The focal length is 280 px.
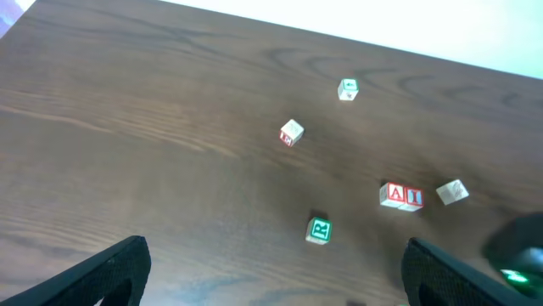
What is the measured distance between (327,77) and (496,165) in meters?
0.364

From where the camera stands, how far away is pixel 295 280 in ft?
1.312

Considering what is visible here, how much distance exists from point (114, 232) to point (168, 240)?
0.261 ft

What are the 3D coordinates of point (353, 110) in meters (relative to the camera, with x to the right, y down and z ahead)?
(0.157, -0.085, 0.543)

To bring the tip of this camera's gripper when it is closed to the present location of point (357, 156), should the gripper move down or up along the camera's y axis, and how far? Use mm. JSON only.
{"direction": "up", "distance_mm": 27}

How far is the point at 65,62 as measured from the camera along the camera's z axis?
0.529 metres

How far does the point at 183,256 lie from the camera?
40.0cm

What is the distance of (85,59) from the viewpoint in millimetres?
537

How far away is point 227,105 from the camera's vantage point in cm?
52.0

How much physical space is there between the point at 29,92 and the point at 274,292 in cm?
54.9

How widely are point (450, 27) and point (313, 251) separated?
22.13 inches

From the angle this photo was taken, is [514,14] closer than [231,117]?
No

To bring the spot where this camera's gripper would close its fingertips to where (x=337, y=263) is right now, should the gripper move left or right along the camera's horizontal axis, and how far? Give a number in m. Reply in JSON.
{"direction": "right", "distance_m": 0.097}

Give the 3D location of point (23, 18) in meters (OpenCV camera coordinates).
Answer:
(-0.518, -0.279, 0.567)

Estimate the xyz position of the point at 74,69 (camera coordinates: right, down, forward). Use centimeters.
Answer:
(-38.3, -16.1, 52.4)

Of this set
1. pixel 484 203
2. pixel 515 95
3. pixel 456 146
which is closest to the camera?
pixel 484 203

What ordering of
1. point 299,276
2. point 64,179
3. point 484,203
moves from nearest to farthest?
point 299,276 < point 64,179 < point 484,203

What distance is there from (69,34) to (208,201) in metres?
0.467

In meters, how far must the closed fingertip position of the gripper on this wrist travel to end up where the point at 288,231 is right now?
0.347

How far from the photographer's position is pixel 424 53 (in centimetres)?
65.8

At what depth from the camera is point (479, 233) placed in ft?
1.501

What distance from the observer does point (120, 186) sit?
43.5cm

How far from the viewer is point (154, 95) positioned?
0.515m

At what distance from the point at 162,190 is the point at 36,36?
0.434 m

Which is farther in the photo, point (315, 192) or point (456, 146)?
point (456, 146)

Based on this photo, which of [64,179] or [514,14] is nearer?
[64,179]

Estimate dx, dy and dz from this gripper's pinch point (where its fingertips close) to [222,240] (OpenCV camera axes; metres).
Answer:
(-0.075, 0.098, 0.319)
